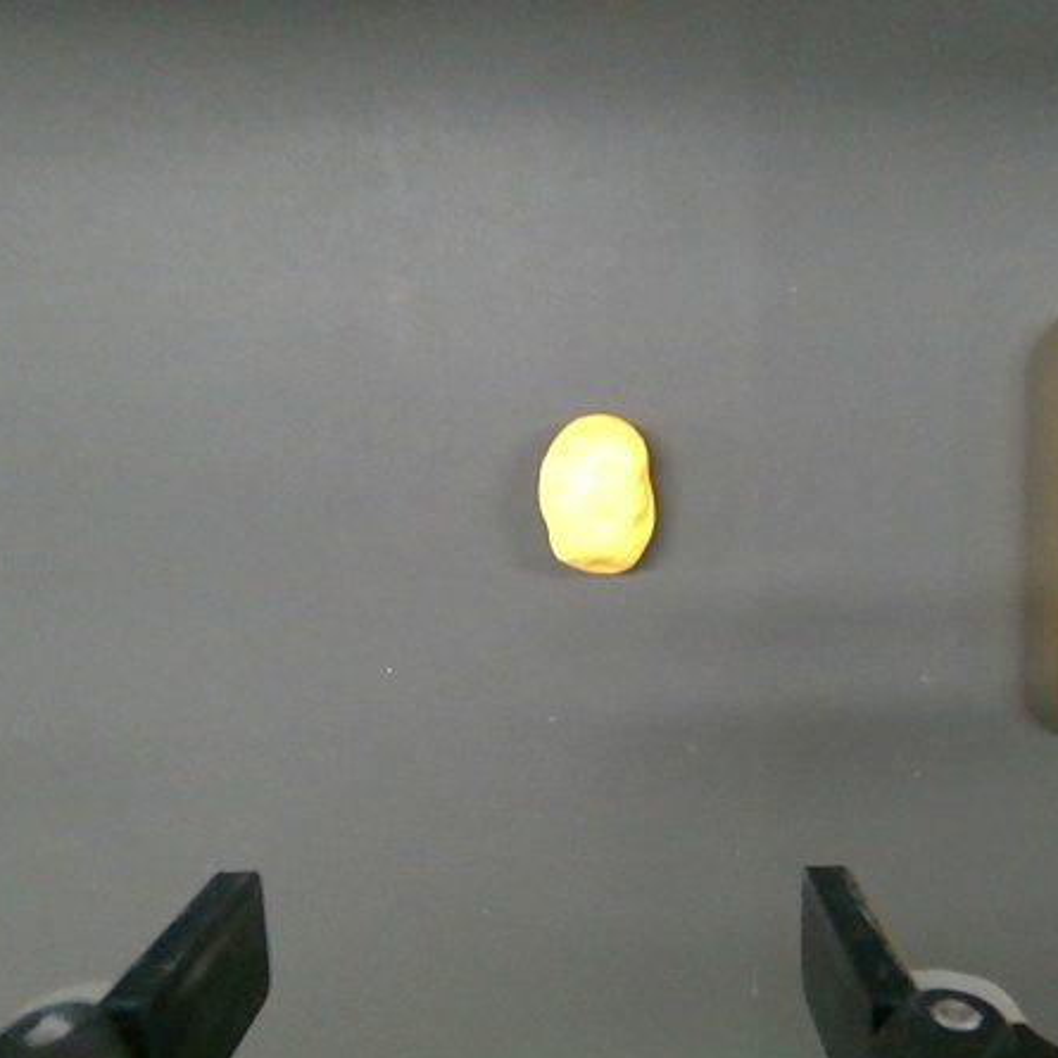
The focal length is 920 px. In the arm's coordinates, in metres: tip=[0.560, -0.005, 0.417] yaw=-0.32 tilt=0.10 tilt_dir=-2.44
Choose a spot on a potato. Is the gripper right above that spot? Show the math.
Potato: at (597, 493)
Where the gripper would land: (612, 571)
Offset right in the image: about -0.007 m
Offset up in the image: about 0.047 m
Image right, in the arm's axes = (cos(yaw), sin(yaw)) = (cos(-0.32), sin(-0.32)) = (0.949, -0.315)
Image up, in the arm's axes = (-sin(yaw), cos(yaw)) = (0.315, 0.949)
Move = offset right * image right + offset up * image up = -0.007 * (0.949, -0.315) + 0.047 * (0.315, 0.949) = (0.008, 0.047) m
New position = tip + move = (0.560, -0.005) + (0.008, 0.047) = (0.568, 0.042) m
Length of the move = sqrt(0.008^2 + 0.047^2) = 0.048 m
Lined up (within 0.02 m)? 0.048 >= 0.02, so no
